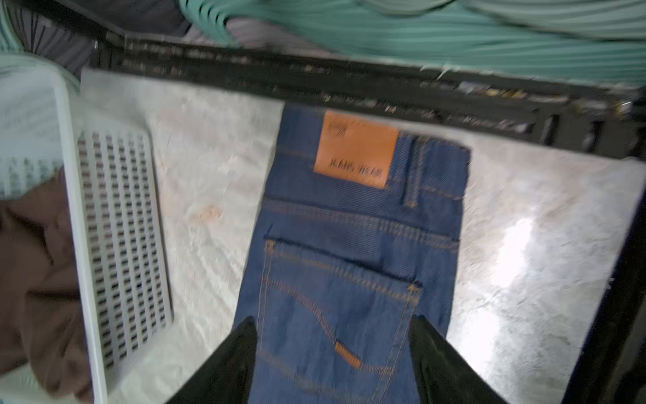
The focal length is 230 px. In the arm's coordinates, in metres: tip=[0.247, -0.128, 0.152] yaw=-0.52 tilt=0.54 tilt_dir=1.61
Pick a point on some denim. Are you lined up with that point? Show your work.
Denim: at (353, 261)
Spot straight below the gripper: (370, 252)
Error right in the picture ≈ -0.018 m
Error up in the picture ≈ -0.011 m
Picture right, in the arm's axes = (cos(yaw), sin(yaw)) = (cos(-0.52), sin(-0.52)) = (0.868, -0.497)
Picture up, in the arm's axes = (-sin(yaw), cos(yaw)) = (0.497, 0.868)
Move = error right × picture right + error up × picture up = -0.018 × (0.868, -0.497) + (-0.011) × (0.497, 0.868) = (-0.021, -0.001) m
Target = tip + move = (0.247, -0.128) + (-0.021, -0.001) = (0.226, -0.129) m
Length of the move = √((-0.021)² + (-0.001)²) = 0.021 m
Lined up (within 0.02 m)? 0.021 ≥ 0.02, so no
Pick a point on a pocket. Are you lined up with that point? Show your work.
Pocket: at (335, 312)
Spot straight below the gripper: (370, 252)
Error right in the picture ≈ -0.038 m
Error up in the picture ≈ -0.064 m
Picture right, in the arm's axes = (cos(yaw), sin(yaw)) = (cos(-0.52), sin(-0.52)) = (0.868, -0.497)
Picture up, in the arm's axes = (-sin(yaw), cos(yaw)) = (0.497, 0.868)
Move = error right × picture right + error up × picture up = -0.038 × (0.868, -0.497) + (-0.064) × (0.497, 0.868) = (-0.065, -0.037) m
Target = tip + move = (0.247, -0.128) + (-0.065, -0.037) = (0.182, -0.165) m
Length of the move = √((-0.065)² + (-0.037)²) = 0.075 m
Lined up (within 0.02 m)? 0.075 ≥ 0.02, so no
